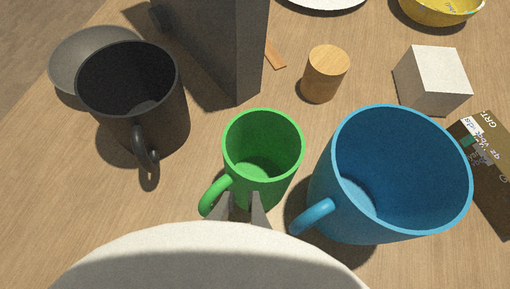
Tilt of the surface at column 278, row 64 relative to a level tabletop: 1°
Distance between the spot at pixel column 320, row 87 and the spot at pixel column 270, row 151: 4.1 in
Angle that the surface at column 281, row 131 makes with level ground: 90°
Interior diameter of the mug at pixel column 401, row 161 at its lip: 3.6 in
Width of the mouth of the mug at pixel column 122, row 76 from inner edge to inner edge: 3.3 in
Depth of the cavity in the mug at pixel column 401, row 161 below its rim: 4.6 in
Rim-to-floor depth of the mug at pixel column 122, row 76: 3.5 in
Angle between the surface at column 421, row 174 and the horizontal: 88°
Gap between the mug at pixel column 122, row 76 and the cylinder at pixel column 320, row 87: 5.7 in
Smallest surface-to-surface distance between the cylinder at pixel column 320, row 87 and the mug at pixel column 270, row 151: 3.9 in
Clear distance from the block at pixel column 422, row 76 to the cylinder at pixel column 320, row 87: 3.4 in
